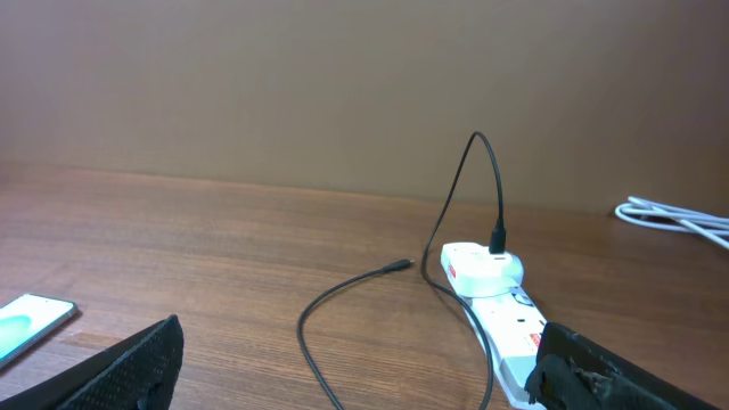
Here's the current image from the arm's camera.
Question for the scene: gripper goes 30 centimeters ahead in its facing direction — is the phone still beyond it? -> no
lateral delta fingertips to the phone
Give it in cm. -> 31.3 centimeters to the left
